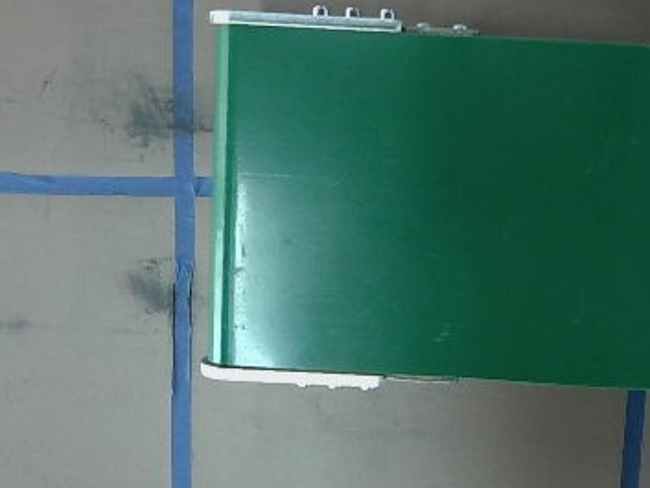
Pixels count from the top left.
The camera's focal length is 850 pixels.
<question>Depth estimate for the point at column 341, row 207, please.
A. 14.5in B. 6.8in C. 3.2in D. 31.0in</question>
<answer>A</answer>
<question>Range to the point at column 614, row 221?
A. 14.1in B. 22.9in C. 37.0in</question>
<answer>A</answer>
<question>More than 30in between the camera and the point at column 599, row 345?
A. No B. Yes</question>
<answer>A</answer>
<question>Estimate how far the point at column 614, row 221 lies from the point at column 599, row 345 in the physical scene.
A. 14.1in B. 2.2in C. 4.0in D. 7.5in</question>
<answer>B</answer>
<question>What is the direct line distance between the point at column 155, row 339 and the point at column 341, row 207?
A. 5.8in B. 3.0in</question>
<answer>A</answer>
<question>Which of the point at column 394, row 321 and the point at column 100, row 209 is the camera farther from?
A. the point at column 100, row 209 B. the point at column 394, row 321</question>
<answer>A</answer>
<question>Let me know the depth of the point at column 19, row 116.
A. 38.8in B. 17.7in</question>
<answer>B</answer>
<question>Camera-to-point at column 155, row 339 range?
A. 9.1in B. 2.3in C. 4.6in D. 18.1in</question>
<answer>D</answer>
